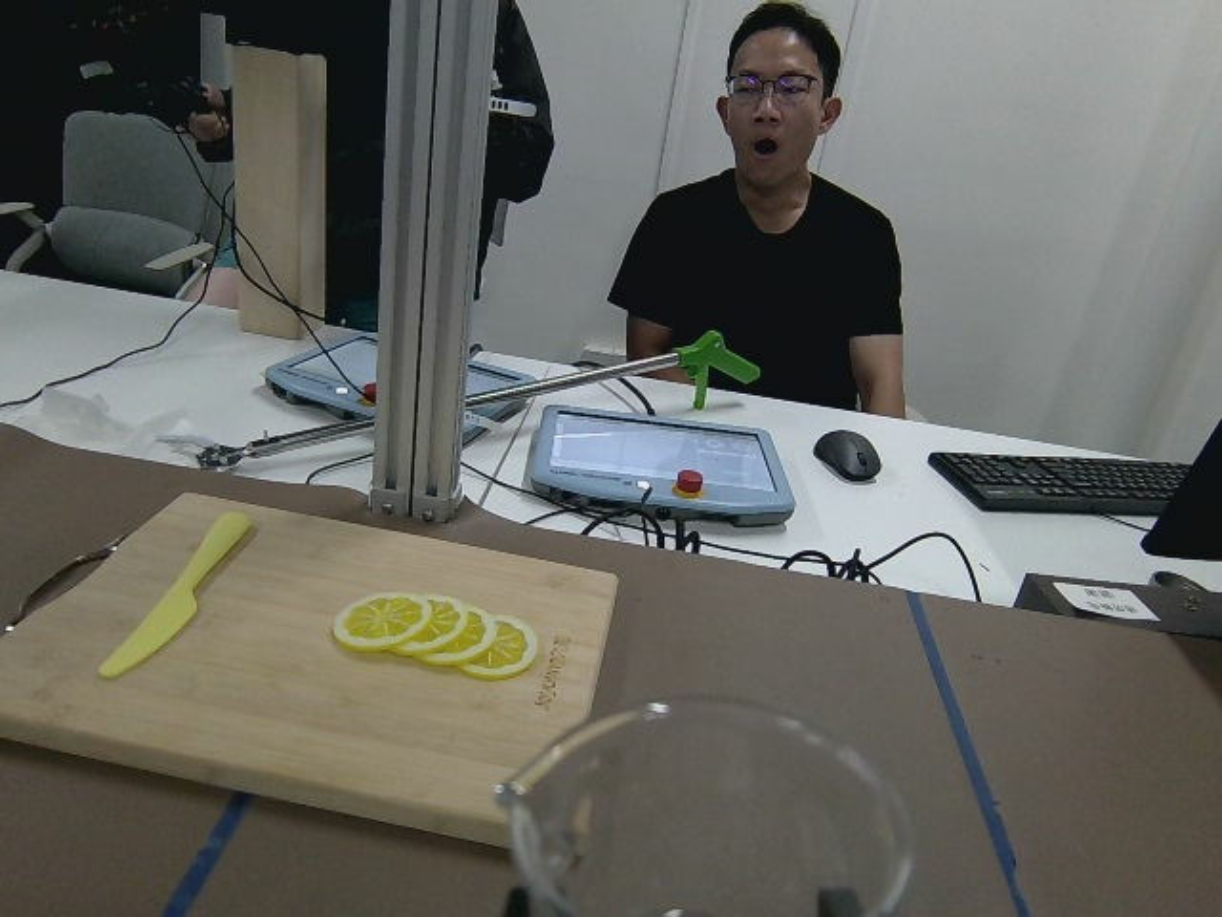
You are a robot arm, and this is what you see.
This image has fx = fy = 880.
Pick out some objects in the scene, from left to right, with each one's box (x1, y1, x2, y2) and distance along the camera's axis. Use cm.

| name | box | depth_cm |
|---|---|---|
| wooden cutting board | [0, 495, 617, 846] | 48.0 |
| gray office chair | [0, 111, 233, 296] | 229.1 |
| yellow plastic knife | [97, 512, 254, 678] | 53.1 |
| wooden board | [229, 44, 327, 338] | 120.4 |
| teach pendant tablet | [263, 332, 535, 445] | 114.2 |
| lemon slice | [332, 594, 432, 651] | 54.1 |
| lemon slice | [390, 594, 470, 655] | 54.7 |
| lemon slice | [418, 604, 496, 665] | 53.9 |
| lemon slice | [460, 615, 538, 680] | 54.1 |
| teach pendant tablet | [527, 405, 794, 525] | 102.8 |
| green reacher grabber tool | [674, 331, 760, 409] | 123.4 |
| black computer mouse | [813, 430, 882, 481] | 115.5 |
| black keyboard | [928, 451, 1190, 516] | 115.5 |

